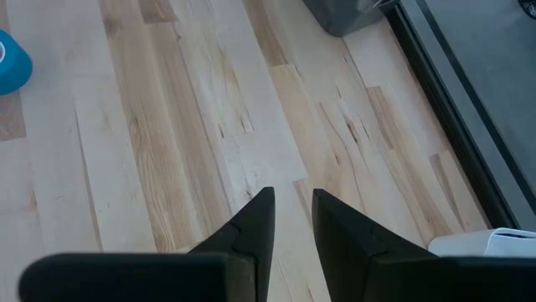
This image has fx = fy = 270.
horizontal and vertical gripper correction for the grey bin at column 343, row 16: 8.8 centimetres to the right; 9.6 centimetres up
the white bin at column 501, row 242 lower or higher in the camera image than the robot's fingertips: lower
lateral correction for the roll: 25.2 centimetres to the left
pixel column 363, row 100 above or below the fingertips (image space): above
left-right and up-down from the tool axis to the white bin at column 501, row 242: 24.0 centimetres to the right; 13.9 centimetres down
